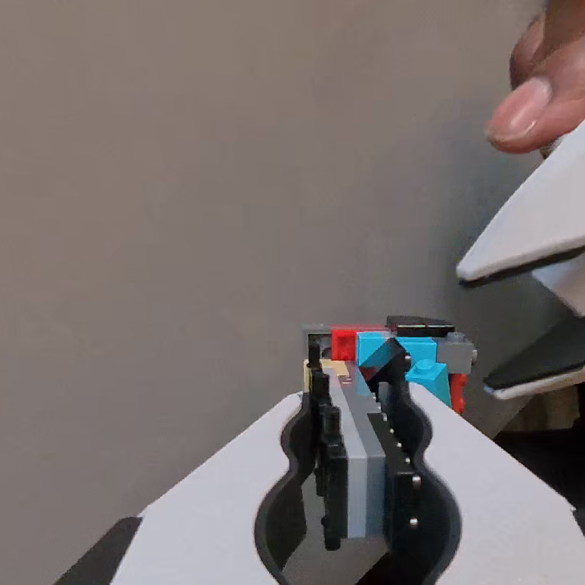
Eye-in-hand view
**How far is the lego model at <373, 439> from where the picture was taken (cm)? No need to be exact.**
Its depth is about 11 cm.

**How far does the camera sit from the surface at <528, 54> (cm)? No need to be exact.**
I'd estimate 21 cm.

**how far is the surface at <419, 129> from the lego model at <373, 439> in real life
I need it in cm. No need to be exact.**
Just about 17 cm.

**Between the surface at <218, 97> and the surface at <389, 32>, how much farther out is the latter (cm)? No need to be exact.**
5 cm.

**Find out if the surface at <457, 201> is farther than 39 cm from the camera**
no

**How far is the grey tabletop at <28, 125> from where the picture was taken (cm)? No need to be exact.**
The camera is 16 cm from the grey tabletop at <28, 125>.

**Identify the one closer to the camera: the surface at <329, 42> or the surface at <83, 173>.**
I'd say the surface at <83, 173>.

**Camera distance of the surface at <419, 129> (cm)? No need to be exact.**
25 cm from the camera.

